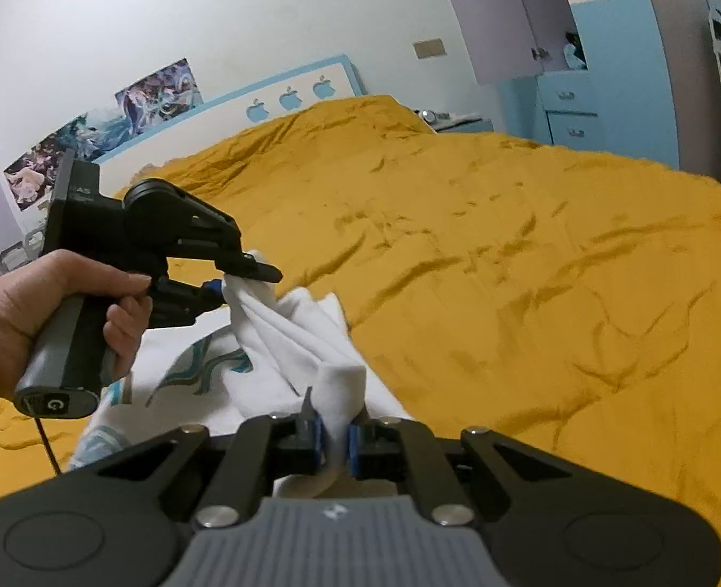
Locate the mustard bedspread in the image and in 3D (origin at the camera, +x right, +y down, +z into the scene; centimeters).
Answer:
(529, 265), at (13.5, -2.3, 30.2)

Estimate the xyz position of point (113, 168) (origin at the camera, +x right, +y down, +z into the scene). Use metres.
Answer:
(-1.275, -0.663, 1.735)

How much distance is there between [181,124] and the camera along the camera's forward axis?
5.704 feet

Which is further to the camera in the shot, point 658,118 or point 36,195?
point 36,195

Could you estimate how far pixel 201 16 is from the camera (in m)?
1.556

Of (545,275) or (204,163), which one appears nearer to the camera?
(545,275)

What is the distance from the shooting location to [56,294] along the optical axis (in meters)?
0.173

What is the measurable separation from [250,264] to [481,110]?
84.87 inches

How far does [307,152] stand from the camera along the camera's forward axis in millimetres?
1463

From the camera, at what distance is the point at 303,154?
146.7cm

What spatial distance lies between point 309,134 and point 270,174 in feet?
0.900

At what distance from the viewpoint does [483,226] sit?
1.302ft

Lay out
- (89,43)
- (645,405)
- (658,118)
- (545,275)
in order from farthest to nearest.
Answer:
(89,43) → (658,118) → (545,275) → (645,405)

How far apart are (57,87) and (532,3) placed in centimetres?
248.9

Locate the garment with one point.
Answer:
(288, 340)

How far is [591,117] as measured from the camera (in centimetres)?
138.2

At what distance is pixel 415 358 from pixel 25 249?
78.23 inches

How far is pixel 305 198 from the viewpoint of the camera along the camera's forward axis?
2.739 ft

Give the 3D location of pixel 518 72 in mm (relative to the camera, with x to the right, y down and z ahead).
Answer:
(747, -1034, 1573)

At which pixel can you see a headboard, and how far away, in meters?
[256, 99], 1.765 meters
